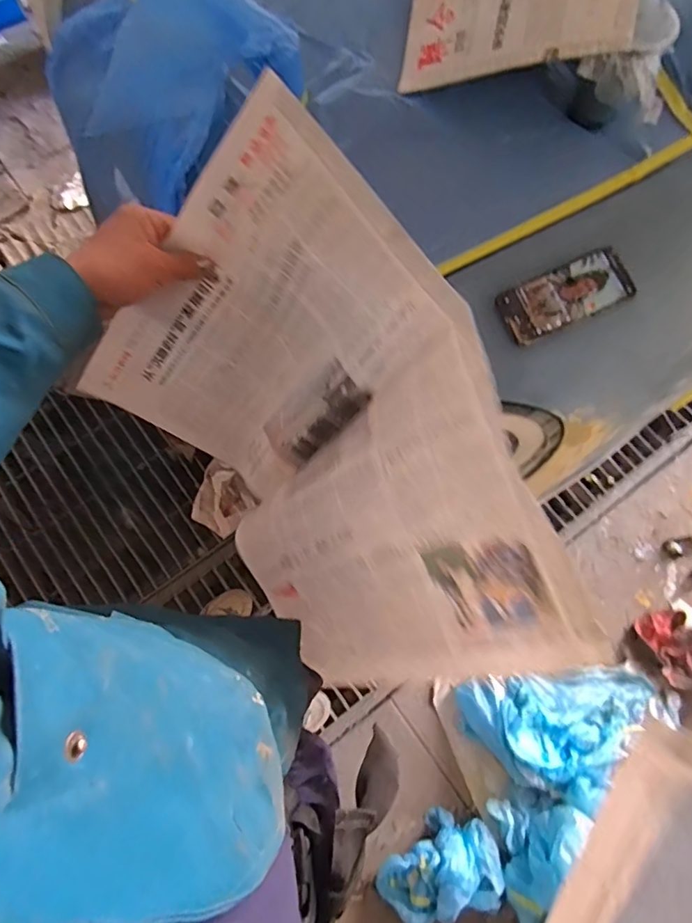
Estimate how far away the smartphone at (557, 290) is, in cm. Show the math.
Edges: (504, 324), (625, 268)
Real span parallel to the image plane: about 17.0 cm
Apparent span = sqrt((625 - 504)^2 + (324 - 268)^2) = 133 px
Focal length: about 530 px
Depth = focal length * real span / apparent span = 530 * 17.0 / 133 = 67.7 cm
